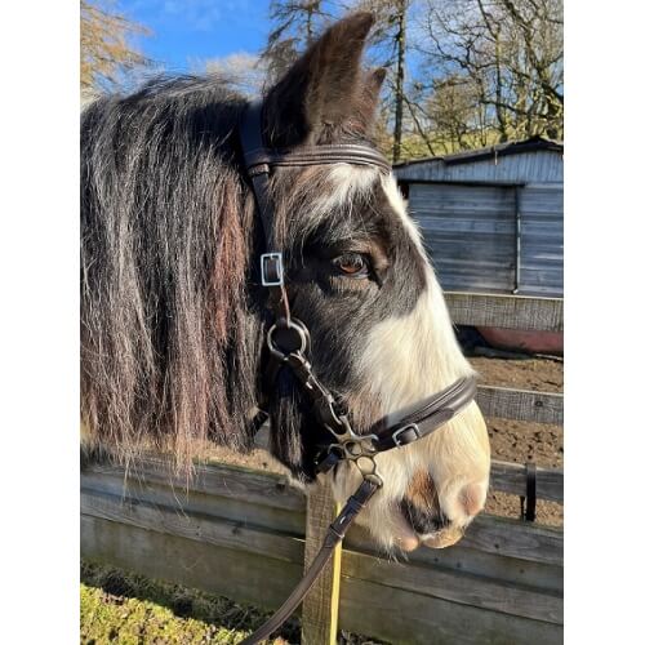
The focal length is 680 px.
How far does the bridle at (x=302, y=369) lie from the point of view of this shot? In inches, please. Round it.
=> Roughly 38 inches.
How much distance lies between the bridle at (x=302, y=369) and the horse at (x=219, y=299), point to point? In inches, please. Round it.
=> Roughly 6 inches.
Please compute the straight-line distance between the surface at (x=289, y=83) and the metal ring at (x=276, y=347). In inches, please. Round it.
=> Roughly 14 inches.
